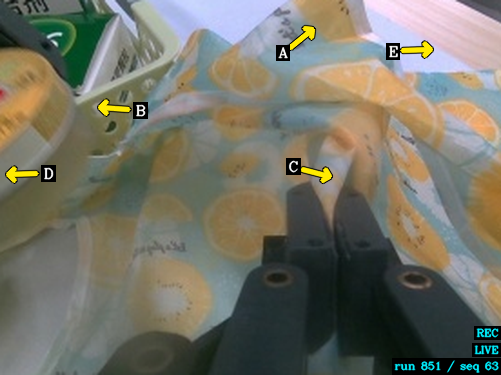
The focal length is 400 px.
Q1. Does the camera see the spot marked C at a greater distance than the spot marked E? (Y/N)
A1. N

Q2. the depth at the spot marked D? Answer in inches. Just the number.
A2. 3.8

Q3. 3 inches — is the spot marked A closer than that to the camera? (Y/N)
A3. N

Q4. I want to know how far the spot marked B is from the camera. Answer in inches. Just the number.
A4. 8.6

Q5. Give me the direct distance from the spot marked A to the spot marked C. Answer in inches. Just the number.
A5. 2.6

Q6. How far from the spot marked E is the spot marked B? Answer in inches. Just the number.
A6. 10.7

